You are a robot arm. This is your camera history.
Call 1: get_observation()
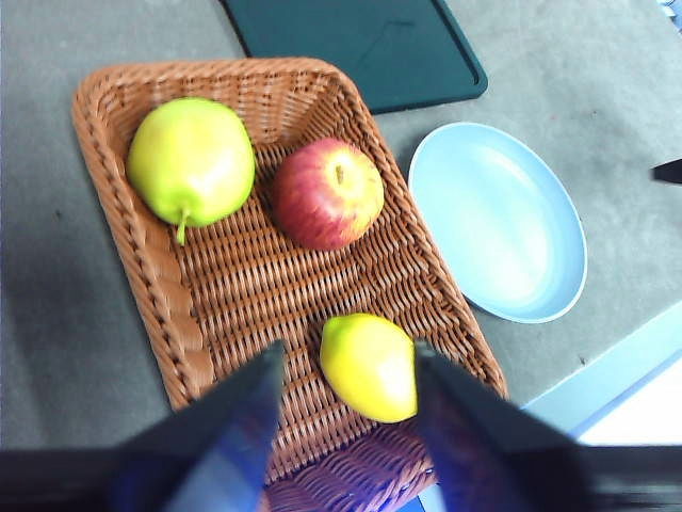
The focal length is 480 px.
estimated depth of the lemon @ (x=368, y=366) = 28 centimeters
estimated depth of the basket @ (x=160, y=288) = 26 centimeters
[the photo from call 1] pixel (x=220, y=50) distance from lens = 41 centimeters
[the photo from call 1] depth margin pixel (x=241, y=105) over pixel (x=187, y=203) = 8 centimeters
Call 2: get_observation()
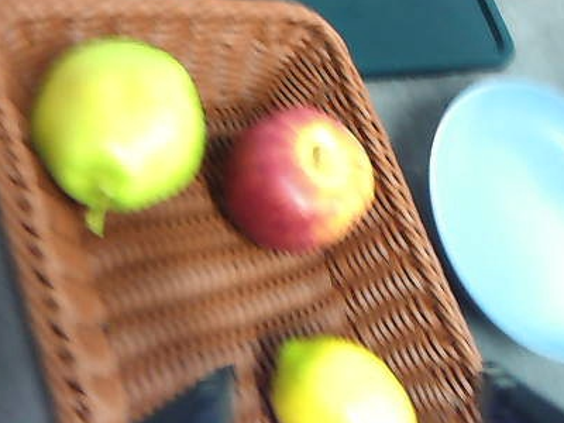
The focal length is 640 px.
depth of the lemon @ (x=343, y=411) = 28 centimeters
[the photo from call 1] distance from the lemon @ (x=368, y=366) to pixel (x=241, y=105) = 21 centimeters
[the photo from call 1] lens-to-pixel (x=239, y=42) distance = 43 centimeters
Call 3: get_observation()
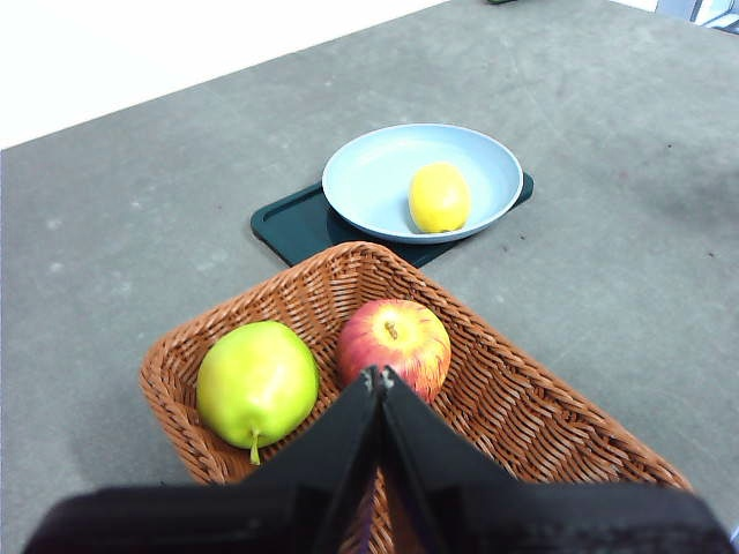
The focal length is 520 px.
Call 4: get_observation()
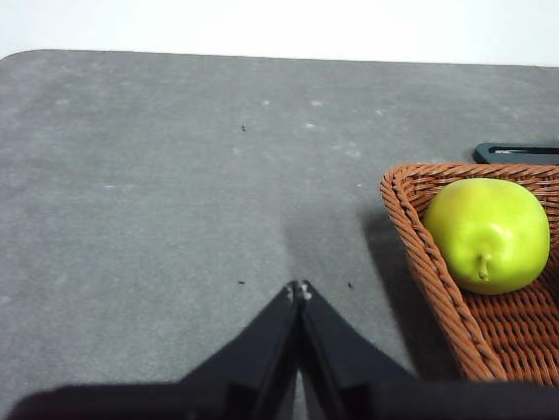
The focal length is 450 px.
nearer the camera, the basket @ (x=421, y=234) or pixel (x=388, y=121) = The basket @ (x=421, y=234)
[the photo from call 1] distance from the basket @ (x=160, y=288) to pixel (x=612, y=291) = 45 centimeters
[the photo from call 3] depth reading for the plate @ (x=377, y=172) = 58 centimeters
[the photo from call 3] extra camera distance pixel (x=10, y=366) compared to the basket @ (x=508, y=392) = 9 centimeters
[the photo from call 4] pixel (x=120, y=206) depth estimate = 38 centimeters
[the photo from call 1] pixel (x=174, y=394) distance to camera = 24 centimeters
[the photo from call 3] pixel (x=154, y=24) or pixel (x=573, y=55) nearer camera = Pixel (x=154, y=24)
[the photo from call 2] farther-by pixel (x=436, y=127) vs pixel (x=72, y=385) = 23 centimeters
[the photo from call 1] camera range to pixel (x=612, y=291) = 50 centimeters
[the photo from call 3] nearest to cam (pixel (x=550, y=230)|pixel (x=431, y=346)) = Pixel (x=431, y=346)
